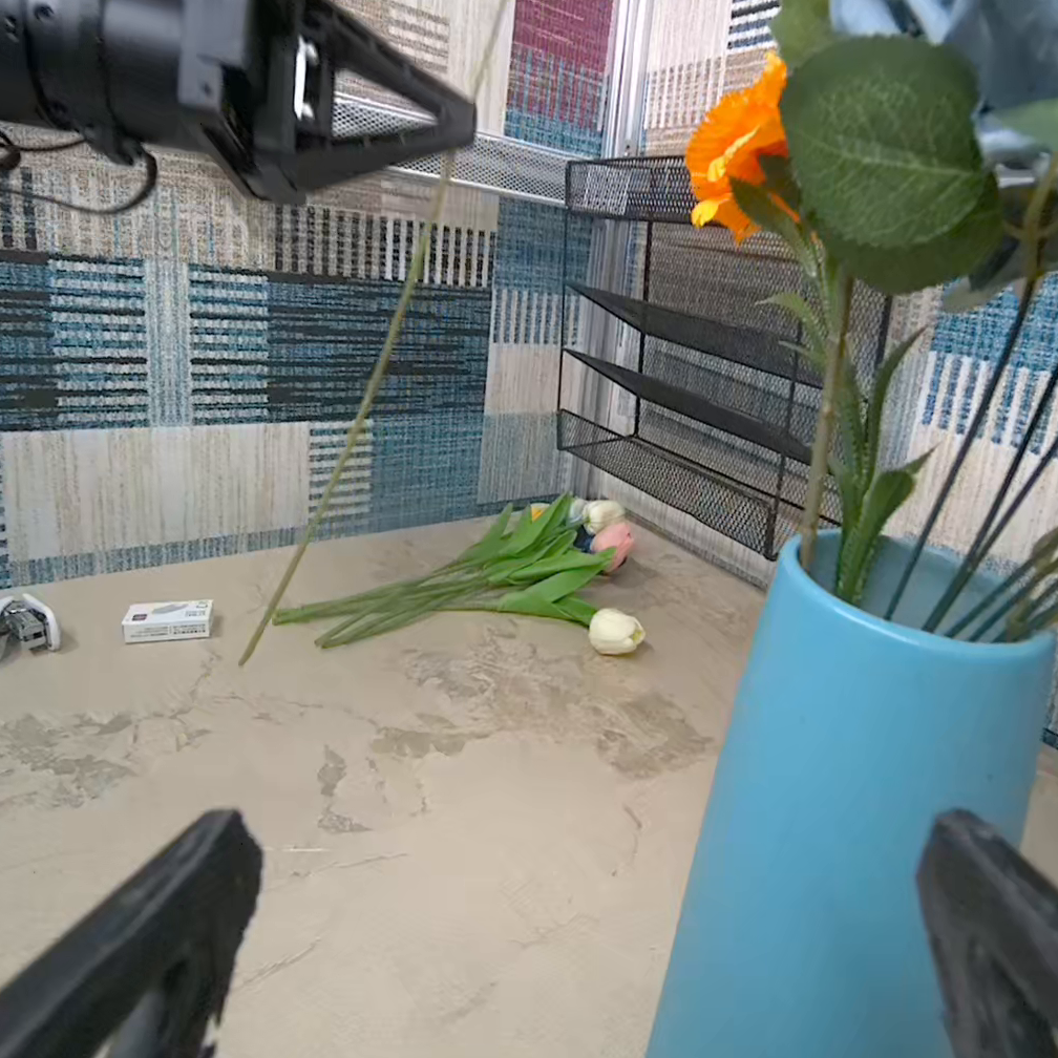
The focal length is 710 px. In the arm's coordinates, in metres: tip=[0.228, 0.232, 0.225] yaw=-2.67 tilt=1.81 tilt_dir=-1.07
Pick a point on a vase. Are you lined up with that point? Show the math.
Vase: pixel (847, 817)
Spot straight below the gripper: below the picture
Gap right in the picture ≈ 0.073 m
Gap up in the picture ≈ 0.073 m
Picture right, in the arm's axes = (cos(yaw), sin(yaw)) = (cos(-2.67), sin(-2.67)) = (-0.891, -0.454)
Picture up, in the arm's axes = (-sin(yaw), cos(yaw)) = (0.454, -0.891)
Move = gap right · picture right + gap up · picture up = 0.073 · (-0.891, -0.454) + 0.073 · (0.454, -0.891) = (-0.032, -0.098) m
New position = tip + move = (0.228, 0.232) + (-0.032, -0.098) = (0.196, 0.134) m
Length of the move = √((-0.032)² + (-0.098)²) = 0.103 m
Lined up (within 0.02 m)? 0.103 ≥ 0.02, so no
